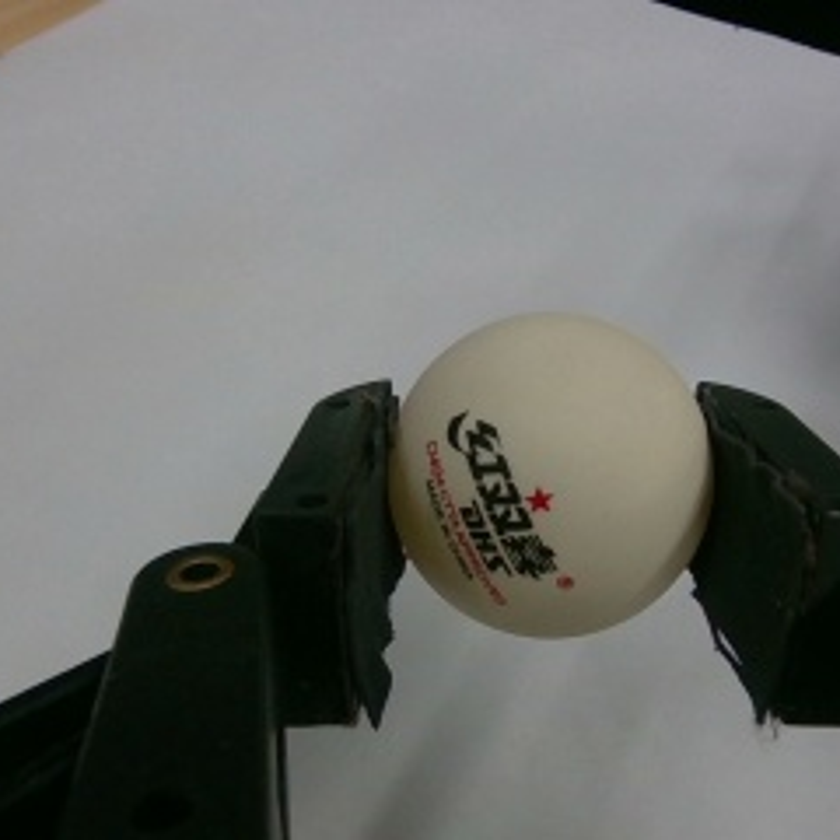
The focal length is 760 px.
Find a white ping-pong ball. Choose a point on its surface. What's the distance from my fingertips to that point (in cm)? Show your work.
Where the fingertips would meet: at (537, 472), depth ≈ 11.4 cm
White ping-pong ball: at (547, 474), depth ≈ 7.0 cm
Ahead = object depth − fingertip depth = 7.0 − 11.4 = -4.4 cm
Right of the fingertips ≈ -0.3 cm
Down from the fingertips ≈ -0.3 cm
Distance = √(ahead² + right² + down²) = √((-4.4)² + (-0.3)² + (-0.3)²) = 4.4 cm
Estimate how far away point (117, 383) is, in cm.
21.1
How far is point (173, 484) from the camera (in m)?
0.193
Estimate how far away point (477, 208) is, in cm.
26.4
